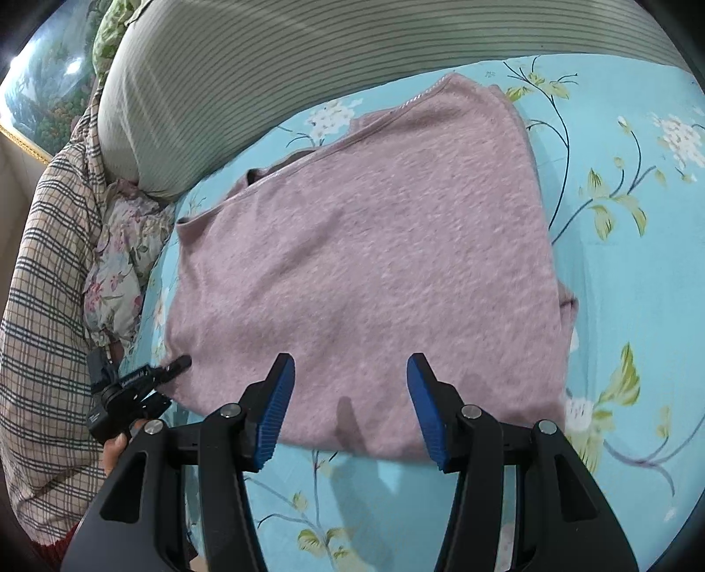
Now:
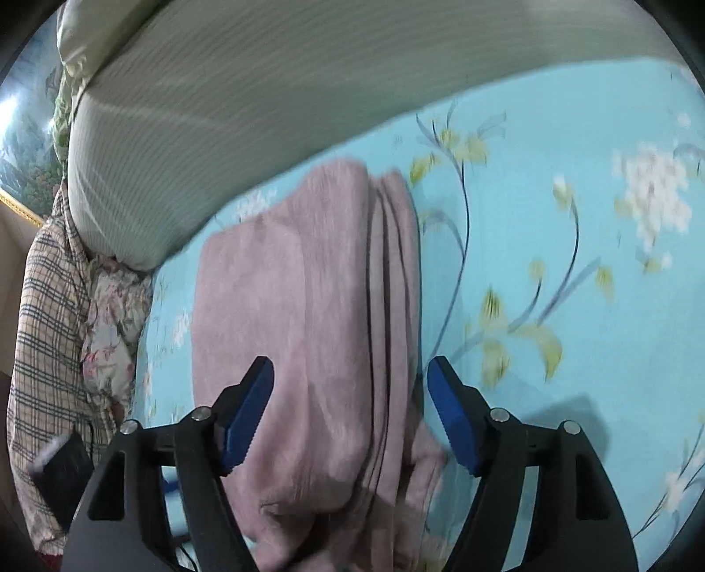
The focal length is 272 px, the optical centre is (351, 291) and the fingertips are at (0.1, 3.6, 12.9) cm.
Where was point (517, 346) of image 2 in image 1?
[616, 208]
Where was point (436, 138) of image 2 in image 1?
[524, 77]
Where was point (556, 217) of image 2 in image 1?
[624, 137]
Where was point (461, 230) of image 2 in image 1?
[560, 132]
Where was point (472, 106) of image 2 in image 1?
[548, 64]
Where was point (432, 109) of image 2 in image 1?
[516, 59]
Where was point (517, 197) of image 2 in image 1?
[595, 121]
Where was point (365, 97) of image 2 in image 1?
[459, 37]
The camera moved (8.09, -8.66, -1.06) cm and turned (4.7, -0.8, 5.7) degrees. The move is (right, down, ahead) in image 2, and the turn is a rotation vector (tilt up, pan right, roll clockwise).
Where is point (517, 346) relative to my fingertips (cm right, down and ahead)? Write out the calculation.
Same point in image 1: (616, 208)
Lens distortion: too large to triangulate
Depth ≈ 11.2 cm
Right of the camera ≈ 8.0 cm
Down from the camera ≈ 2.7 cm
From the fingertips = (right, down, depth) - fingertips = (8.0, 2.7, 11.2) - (0.1, 3.6, 12.9) = (7.9, -0.9, -1.7) cm
Would closing now pinch that exact spot? no
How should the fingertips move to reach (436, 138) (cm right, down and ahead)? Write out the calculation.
Same point in image 1: (524, 77)
Lens distortion: too large to triangulate
Depth ≈ 18.1 cm
Right of the camera ≈ 6.7 cm
Down from the camera ≈ -12.0 cm
From the fingertips = (right, down, depth) - fingertips = (6.7, -12.0, 18.1) - (0.1, 3.6, 12.9) = (6.6, -15.6, 5.2) cm
Would closing now pinch that exact spot? no
